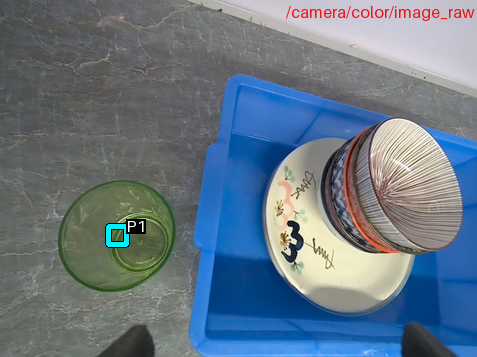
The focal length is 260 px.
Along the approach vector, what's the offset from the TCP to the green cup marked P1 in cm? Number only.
17.6
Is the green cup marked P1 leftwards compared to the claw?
Yes.
